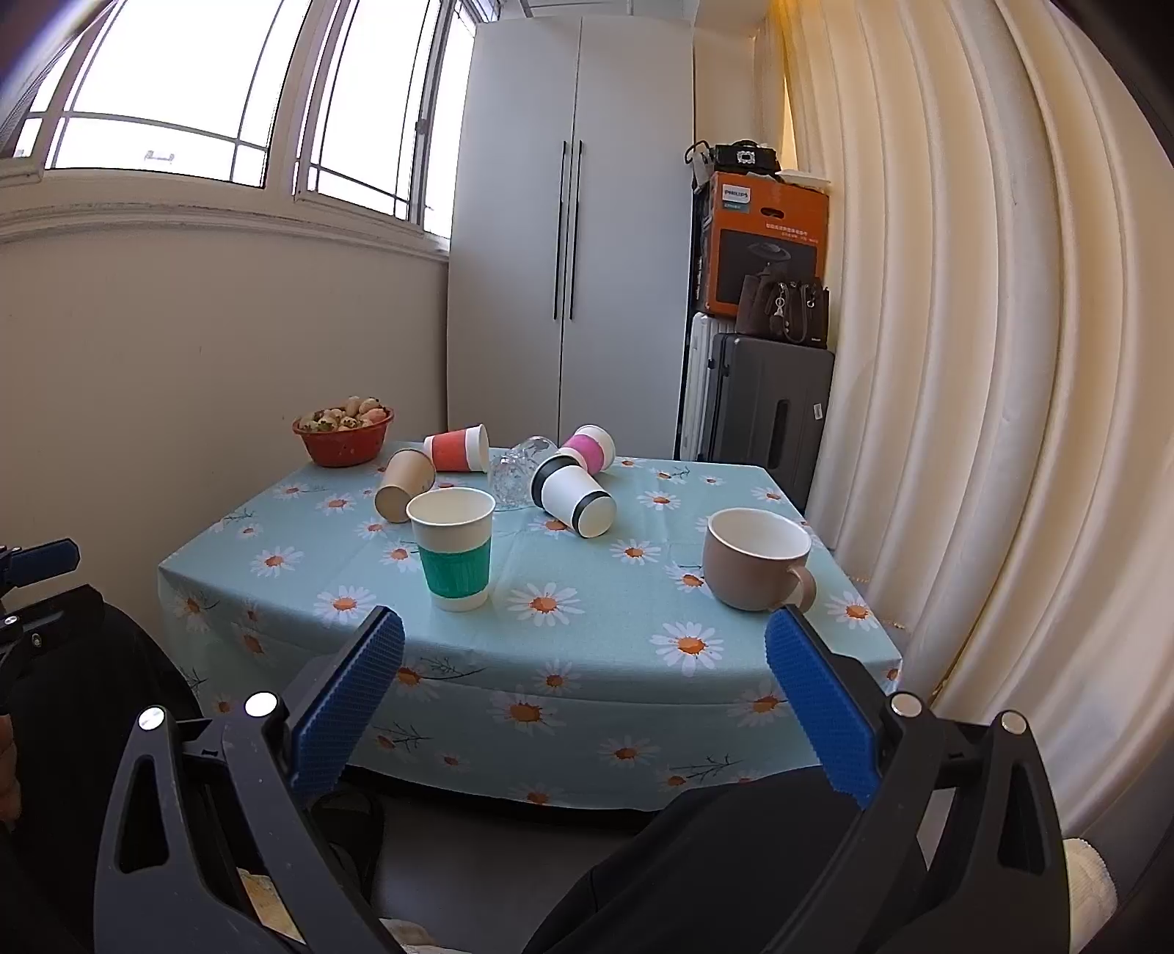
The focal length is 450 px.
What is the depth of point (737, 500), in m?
0.633
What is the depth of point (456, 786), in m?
0.410
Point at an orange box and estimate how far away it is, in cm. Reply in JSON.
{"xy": [756, 223], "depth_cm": 128.8}
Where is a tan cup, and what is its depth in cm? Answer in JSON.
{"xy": [768, 538], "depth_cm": 41.3}
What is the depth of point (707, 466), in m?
0.764
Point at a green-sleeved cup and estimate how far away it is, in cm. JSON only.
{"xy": [450, 518], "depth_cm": 36.2}
